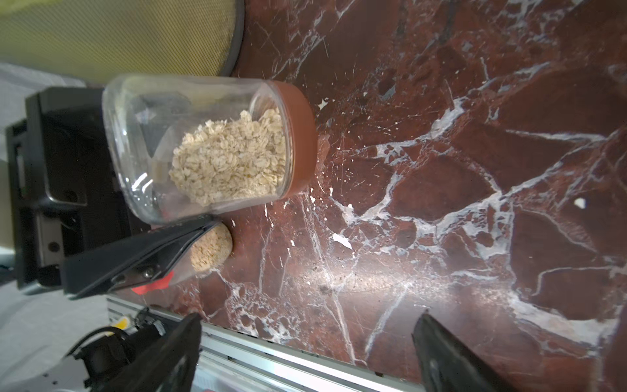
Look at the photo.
Counting only the direction the gripper points, the jar is ahead of the jaw tips by 2.3 inches.
In the gripper frame, the vertical correction needed to align with the jar is 1.8 inches up.
Compared with the jaws, the jar is off to the left.
